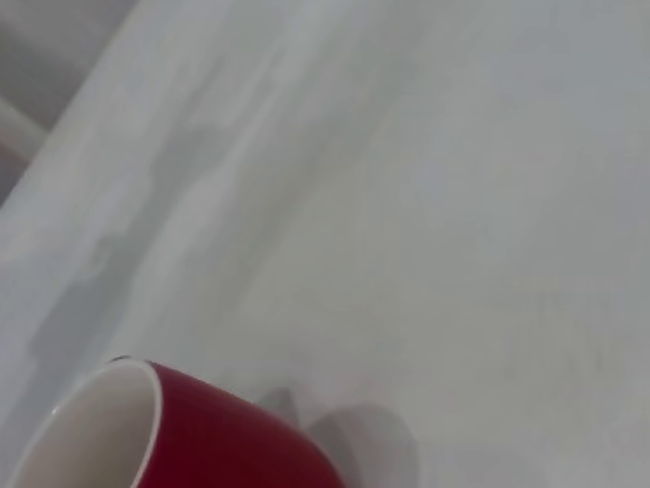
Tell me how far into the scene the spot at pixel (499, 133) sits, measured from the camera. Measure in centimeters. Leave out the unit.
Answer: 39.2
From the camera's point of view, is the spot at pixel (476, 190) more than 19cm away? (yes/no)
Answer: yes
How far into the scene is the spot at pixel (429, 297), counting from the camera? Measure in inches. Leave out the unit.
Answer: 14.4
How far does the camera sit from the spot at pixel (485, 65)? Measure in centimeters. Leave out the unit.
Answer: 42.4
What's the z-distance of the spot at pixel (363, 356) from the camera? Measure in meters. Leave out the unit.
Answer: 0.375
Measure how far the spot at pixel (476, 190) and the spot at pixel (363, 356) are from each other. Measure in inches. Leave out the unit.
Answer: 2.8
